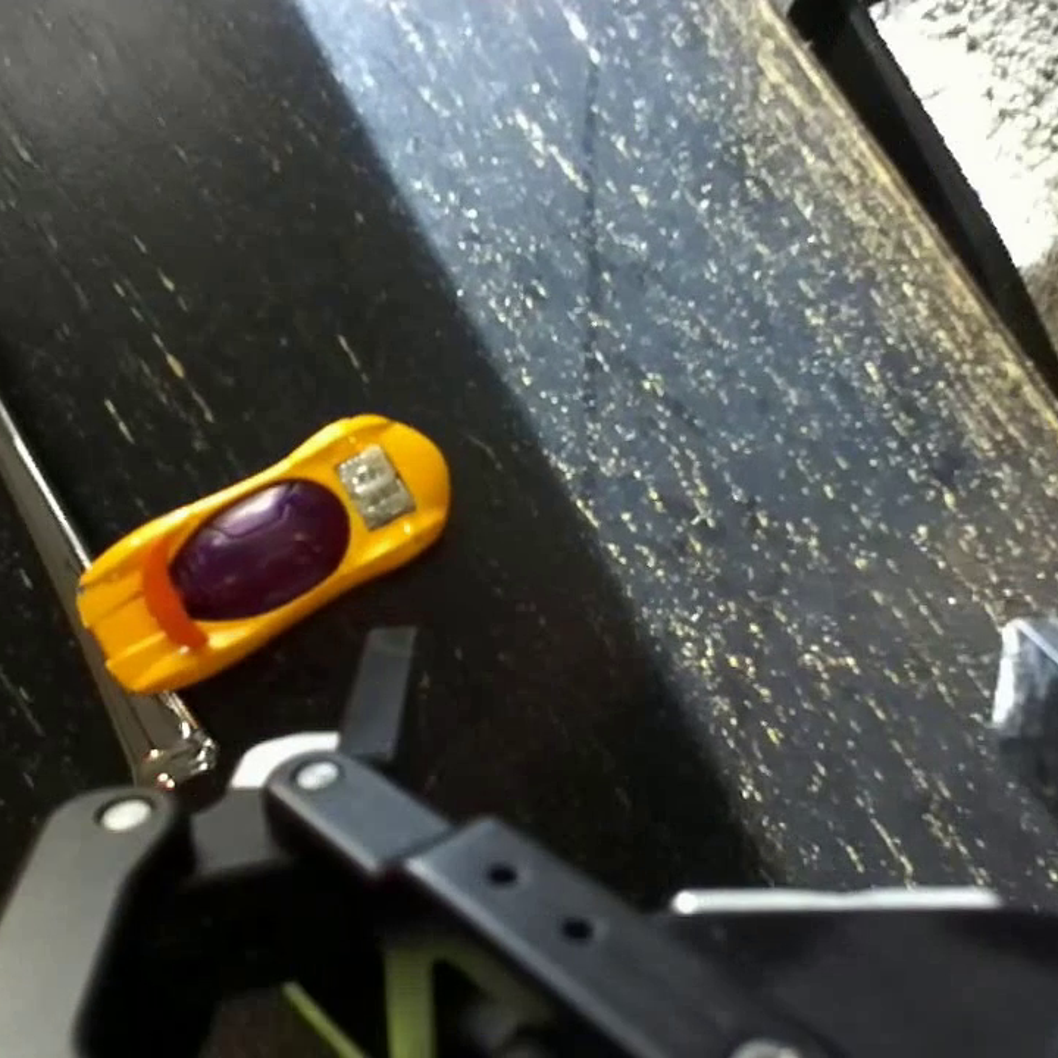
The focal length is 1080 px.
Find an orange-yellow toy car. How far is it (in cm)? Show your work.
Location: (232, 567)
Endpoints: (100, 643), (441, 454)
Size in pixels = √((441 − 100)² + (643 − 454)²) = 390 px
Physical size ≈ 7.3 cm
Distance = focal length × physical size / size in pixels = 1080 × 7.3 / 390 = 20.2 cm
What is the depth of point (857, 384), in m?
0.228
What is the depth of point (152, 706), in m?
0.215
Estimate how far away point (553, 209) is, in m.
0.230
